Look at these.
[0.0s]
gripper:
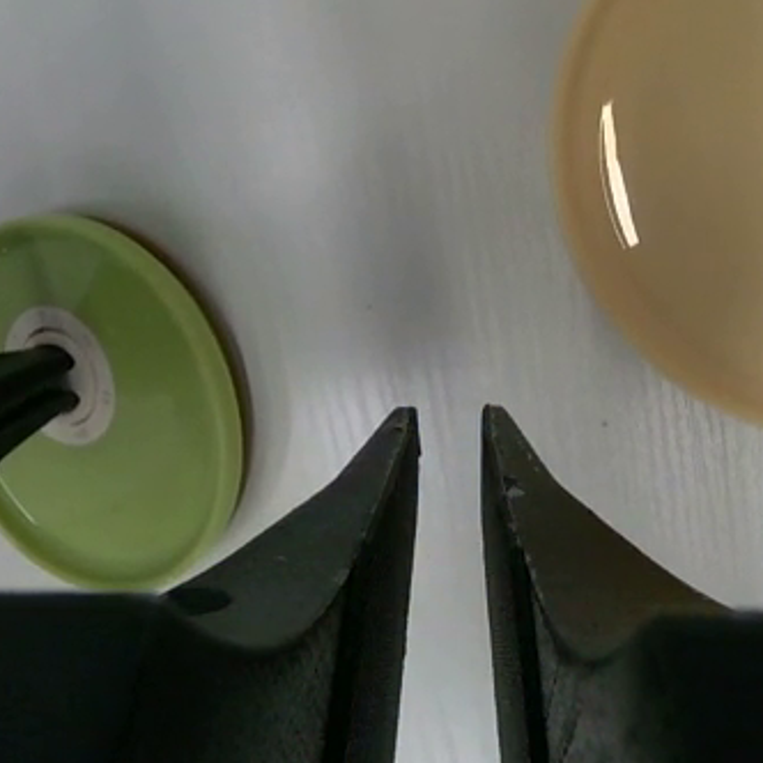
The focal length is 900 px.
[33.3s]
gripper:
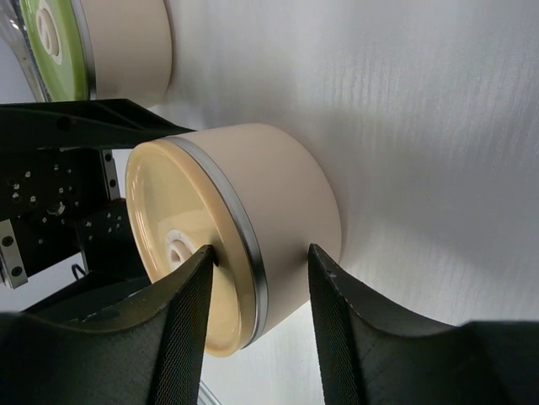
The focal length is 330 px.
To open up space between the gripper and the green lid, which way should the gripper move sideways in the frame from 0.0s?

Right

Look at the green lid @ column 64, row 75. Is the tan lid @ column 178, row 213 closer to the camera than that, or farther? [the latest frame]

Closer

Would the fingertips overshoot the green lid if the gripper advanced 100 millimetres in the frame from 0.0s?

Yes

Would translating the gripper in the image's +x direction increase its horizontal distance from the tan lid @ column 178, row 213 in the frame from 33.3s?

Yes

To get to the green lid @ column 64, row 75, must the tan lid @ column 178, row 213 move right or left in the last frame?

Left

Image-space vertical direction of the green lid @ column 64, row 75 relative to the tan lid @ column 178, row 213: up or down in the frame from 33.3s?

Up

